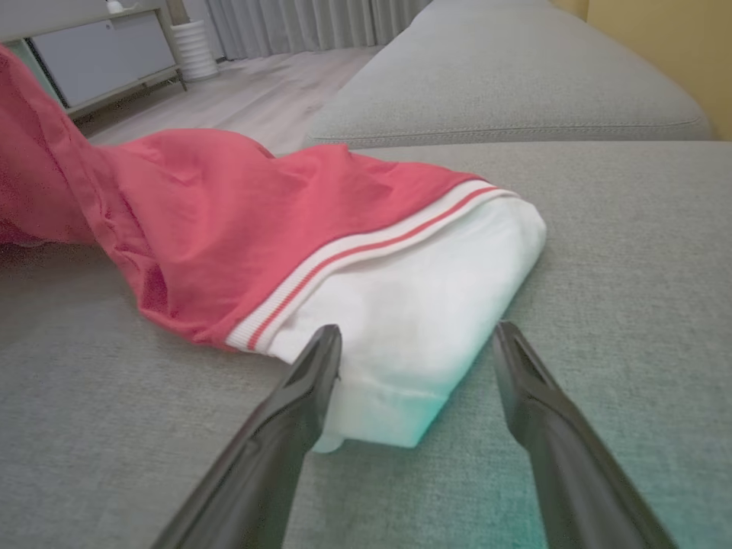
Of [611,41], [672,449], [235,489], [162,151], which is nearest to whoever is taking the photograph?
[235,489]

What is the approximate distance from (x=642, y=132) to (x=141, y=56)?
2.844 metres

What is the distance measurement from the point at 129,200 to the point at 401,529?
19.5cm

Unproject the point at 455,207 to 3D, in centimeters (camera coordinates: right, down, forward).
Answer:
(4.2, -3.1, 17.7)

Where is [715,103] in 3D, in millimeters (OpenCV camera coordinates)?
(456, -228, 447)

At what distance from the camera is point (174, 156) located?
261 millimetres

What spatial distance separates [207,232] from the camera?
0.180m

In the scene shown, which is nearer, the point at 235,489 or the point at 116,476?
the point at 235,489

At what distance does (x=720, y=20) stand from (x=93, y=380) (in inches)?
29.49

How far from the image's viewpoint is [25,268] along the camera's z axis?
9.55 inches

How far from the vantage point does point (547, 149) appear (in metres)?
0.288

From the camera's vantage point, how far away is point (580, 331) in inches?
5.32

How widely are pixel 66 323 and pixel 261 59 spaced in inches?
152.55

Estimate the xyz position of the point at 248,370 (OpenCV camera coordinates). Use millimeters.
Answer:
(-45, 37, 149)

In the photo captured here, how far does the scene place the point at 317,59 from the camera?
309.6cm

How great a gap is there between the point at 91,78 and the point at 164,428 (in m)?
2.657

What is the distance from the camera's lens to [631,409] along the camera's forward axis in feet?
0.358

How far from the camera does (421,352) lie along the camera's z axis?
12.1 centimetres

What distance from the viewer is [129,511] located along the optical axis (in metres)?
0.118

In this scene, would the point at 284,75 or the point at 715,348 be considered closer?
the point at 715,348

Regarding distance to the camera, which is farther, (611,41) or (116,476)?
(611,41)

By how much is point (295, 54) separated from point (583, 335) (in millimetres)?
3837

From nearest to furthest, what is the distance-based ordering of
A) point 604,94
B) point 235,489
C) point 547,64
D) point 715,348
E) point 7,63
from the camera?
1. point 235,489
2. point 715,348
3. point 7,63
4. point 604,94
5. point 547,64
